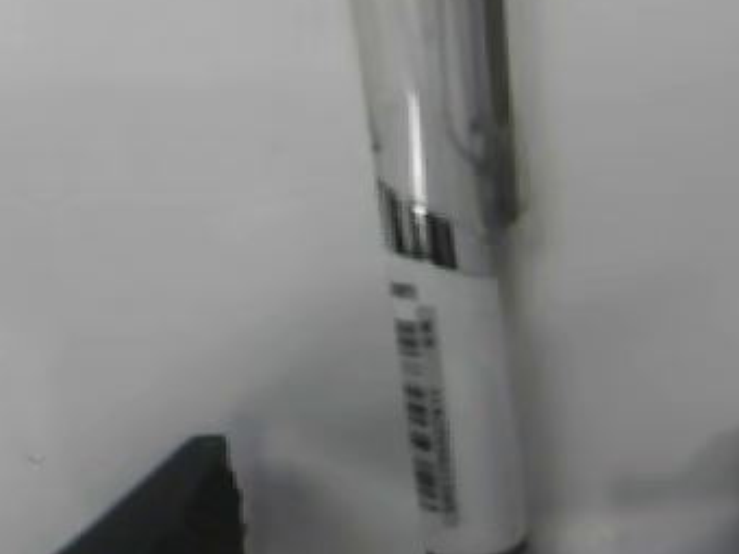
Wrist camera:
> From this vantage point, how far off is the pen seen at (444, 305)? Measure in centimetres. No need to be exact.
11
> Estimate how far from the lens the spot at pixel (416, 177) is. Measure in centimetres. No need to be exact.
11
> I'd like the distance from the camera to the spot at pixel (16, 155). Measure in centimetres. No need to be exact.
13
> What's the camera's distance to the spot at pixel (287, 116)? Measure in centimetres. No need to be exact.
12
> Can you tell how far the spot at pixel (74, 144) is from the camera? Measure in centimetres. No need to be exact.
12
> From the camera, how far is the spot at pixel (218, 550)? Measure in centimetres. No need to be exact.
11
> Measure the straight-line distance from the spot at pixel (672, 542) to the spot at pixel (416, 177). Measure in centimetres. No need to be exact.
5
